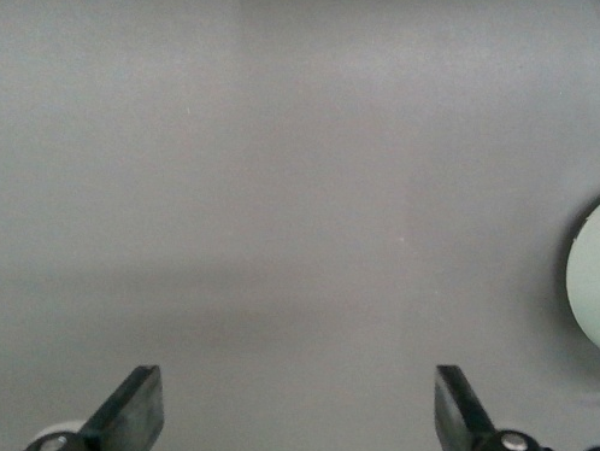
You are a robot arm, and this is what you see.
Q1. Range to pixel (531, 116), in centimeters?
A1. Looks like 55.1cm.

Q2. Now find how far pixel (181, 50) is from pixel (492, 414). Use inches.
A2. That's roughly 24.5in.

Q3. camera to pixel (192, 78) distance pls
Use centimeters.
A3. Its depth is about 56.4cm.

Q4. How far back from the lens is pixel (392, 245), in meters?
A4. The depth is 0.591m.

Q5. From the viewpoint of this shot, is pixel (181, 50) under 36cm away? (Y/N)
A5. N

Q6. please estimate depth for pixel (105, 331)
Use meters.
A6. Roughly 0.634m.

